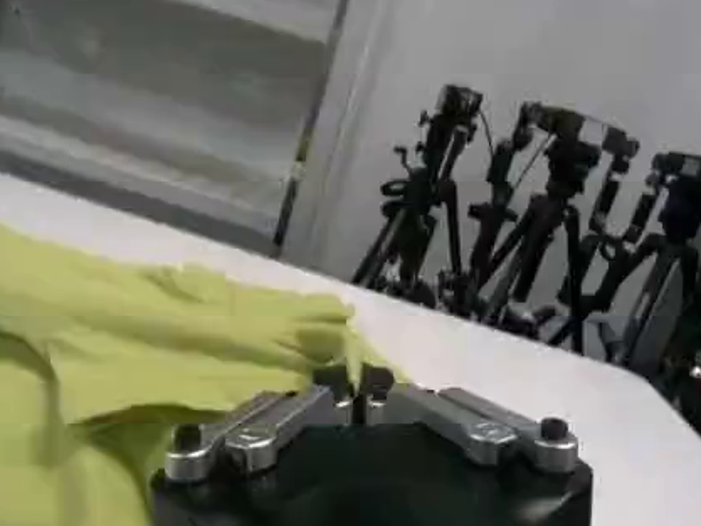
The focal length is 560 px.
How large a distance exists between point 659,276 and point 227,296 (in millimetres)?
1050

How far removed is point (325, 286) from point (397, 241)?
58.1 cm

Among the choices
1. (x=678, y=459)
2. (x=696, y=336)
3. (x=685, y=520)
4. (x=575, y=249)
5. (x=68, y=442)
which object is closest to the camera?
(x=68, y=442)

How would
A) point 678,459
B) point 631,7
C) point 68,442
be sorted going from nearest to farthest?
point 68,442 → point 678,459 → point 631,7

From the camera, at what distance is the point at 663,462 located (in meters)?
0.42

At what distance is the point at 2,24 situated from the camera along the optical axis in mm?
1365

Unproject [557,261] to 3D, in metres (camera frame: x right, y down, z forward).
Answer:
(0.559, -0.005, 1.517)

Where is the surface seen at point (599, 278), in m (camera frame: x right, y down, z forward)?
(0.623, 0.038, 1.404)

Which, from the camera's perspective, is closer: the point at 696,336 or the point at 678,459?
the point at 678,459

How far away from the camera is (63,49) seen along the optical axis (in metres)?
1.37

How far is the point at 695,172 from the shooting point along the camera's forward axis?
113.8cm

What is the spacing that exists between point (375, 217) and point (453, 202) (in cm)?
46.4

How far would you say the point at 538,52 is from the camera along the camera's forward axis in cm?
151.3

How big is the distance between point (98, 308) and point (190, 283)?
101 millimetres

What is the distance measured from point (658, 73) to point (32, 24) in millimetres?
1644

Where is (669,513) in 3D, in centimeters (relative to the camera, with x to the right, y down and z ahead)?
(20.4, 16.0, 35.8)

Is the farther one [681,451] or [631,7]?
[631,7]

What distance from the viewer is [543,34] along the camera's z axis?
1500 millimetres

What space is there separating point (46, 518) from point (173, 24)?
1.36 meters

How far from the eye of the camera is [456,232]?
3.995 ft

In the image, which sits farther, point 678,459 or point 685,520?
point 678,459

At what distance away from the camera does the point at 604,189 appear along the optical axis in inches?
50.09

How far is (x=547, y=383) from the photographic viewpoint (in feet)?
1.66
